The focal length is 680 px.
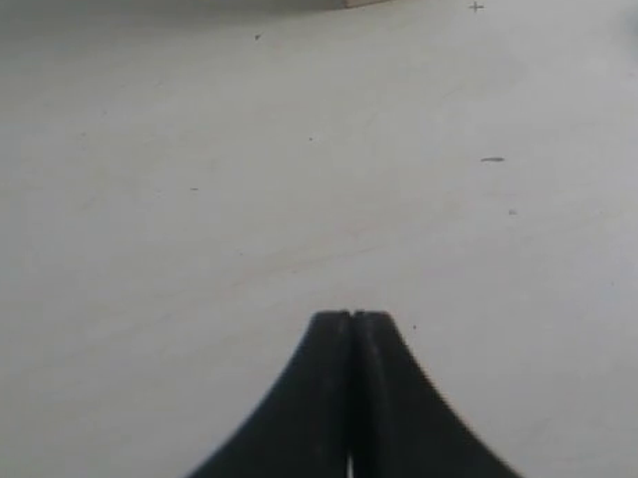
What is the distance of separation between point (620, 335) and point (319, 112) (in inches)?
7.65

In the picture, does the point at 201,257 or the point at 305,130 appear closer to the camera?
the point at 201,257

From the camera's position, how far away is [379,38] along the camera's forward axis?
1.285ft

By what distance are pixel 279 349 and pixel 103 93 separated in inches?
6.43

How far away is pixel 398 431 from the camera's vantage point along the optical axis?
0.265 feet

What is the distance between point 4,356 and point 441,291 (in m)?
0.202

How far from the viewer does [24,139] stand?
34.8 centimetres

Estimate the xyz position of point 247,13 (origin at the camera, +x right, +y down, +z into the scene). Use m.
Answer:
(-0.041, -0.130, 0.388)

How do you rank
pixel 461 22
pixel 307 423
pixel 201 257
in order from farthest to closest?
pixel 461 22, pixel 201 257, pixel 307 423

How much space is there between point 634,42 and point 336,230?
0.230m

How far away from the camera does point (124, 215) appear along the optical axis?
34.0 cm

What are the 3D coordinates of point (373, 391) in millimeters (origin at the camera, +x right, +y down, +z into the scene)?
(7, 20, 90)

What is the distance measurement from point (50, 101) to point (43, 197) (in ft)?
0.176

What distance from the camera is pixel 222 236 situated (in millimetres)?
341

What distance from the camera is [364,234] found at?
0.350 m

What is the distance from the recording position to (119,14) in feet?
1.241

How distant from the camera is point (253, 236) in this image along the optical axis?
0.343 m

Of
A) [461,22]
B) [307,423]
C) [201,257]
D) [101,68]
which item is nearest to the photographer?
[307,423]

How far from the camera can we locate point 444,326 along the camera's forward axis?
13.31 inches

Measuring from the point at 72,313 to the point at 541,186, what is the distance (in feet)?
0.810

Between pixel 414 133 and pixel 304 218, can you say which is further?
pixel 414 133

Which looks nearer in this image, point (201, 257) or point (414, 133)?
point (201, 257)

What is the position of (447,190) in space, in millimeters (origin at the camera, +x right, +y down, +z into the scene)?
(69, -26, 363)
